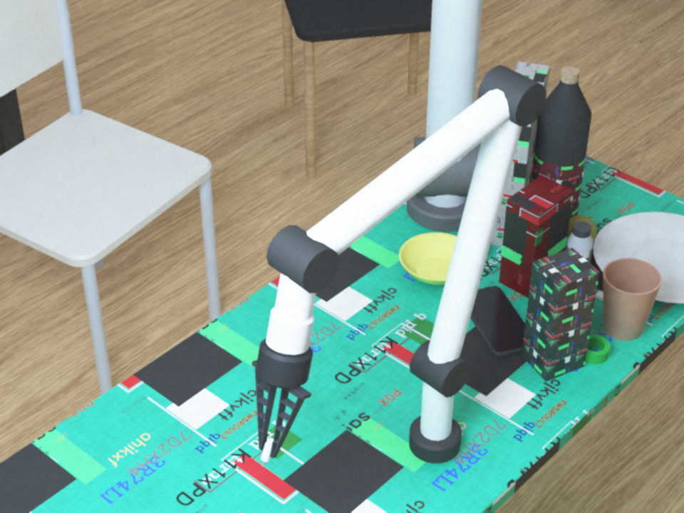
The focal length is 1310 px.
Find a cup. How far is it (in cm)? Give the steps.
Position in the image: (628, 297)
Endpoints: (632, 258), (632, 340)
Span in the image = 340 - 258 = 82 px
Actual span ≈ 12.9 cm
Distance = focal length · actual span / span in the image = 1310 · 12.9 / 82 = 206.1 cm
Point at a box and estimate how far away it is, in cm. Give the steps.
Position in the image: (559, 313)
Endpoints: (552, 378), (567, 249)
Span in the image = √((567 - 552)² + (378 - 249)²) = 130 px
Actual span ≈ 20.6 cm
Distance = focal length · actual span / span in the image = 1310 · 20.6 / 130 = 207.6 cm
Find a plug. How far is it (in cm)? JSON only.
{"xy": [266, 452], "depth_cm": 160.5}
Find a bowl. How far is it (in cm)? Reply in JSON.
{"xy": [428, 256], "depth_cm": 225.3}
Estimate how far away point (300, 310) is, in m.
1.510
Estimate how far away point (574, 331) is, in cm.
198.0
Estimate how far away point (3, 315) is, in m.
3.193
